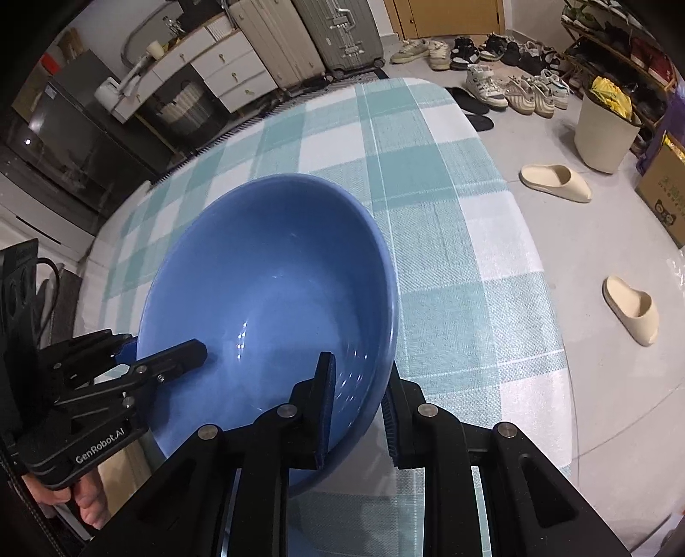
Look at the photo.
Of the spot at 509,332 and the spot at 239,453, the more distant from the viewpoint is the spot at 509,332.
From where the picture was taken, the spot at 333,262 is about 0.150 m away.
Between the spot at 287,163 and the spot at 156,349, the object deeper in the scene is the spot at 287,163.
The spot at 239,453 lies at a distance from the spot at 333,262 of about 0.112 m.
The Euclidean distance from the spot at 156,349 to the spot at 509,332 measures 0.237 m.
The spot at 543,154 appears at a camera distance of 0.634 m.
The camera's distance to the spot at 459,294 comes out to 0.173 m.
